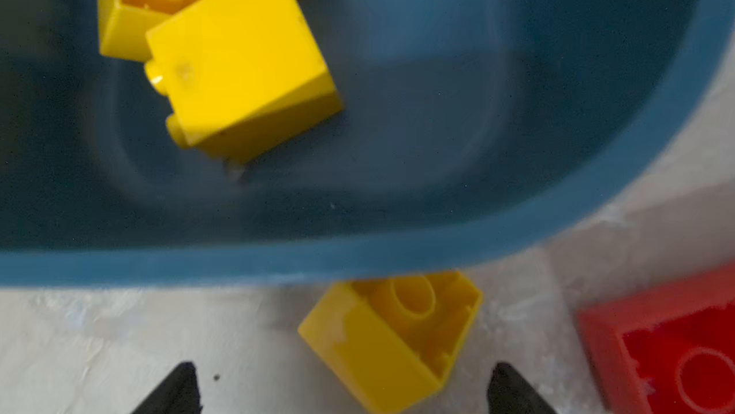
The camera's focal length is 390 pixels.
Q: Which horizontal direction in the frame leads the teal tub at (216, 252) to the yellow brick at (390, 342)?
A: right
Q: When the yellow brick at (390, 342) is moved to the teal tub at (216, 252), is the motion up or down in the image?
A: up
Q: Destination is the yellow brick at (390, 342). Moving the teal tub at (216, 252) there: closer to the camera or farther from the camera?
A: farther
